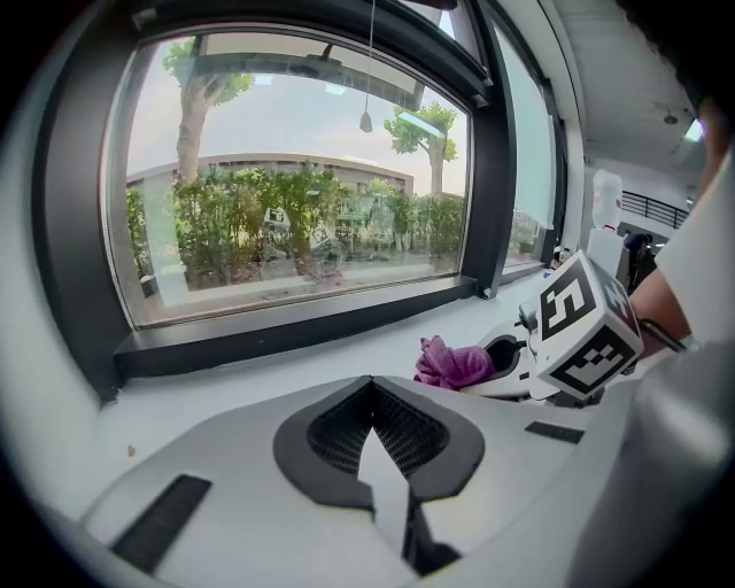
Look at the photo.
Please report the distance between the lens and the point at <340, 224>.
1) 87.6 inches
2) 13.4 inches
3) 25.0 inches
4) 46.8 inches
2
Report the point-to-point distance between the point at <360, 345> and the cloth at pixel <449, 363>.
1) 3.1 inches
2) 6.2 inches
2
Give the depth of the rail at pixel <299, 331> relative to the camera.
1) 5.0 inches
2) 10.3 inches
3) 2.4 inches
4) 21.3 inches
2
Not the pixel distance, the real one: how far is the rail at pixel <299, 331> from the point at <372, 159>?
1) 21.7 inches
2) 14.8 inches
2
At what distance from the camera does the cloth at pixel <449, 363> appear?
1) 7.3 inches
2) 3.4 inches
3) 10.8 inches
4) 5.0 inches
1
